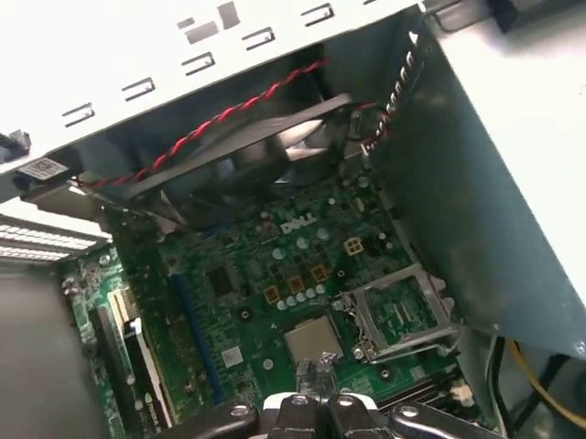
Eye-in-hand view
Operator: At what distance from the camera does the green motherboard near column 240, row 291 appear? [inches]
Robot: 10.5 in.
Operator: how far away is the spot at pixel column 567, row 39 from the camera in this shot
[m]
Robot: 0.133 m.
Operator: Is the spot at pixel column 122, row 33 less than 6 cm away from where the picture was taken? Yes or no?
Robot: No.
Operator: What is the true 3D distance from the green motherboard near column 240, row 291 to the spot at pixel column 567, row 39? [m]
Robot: 0.226 m.
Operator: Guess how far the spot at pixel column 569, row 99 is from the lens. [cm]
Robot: 13.0 cm.
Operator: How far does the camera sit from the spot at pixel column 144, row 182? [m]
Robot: 0.132 m.
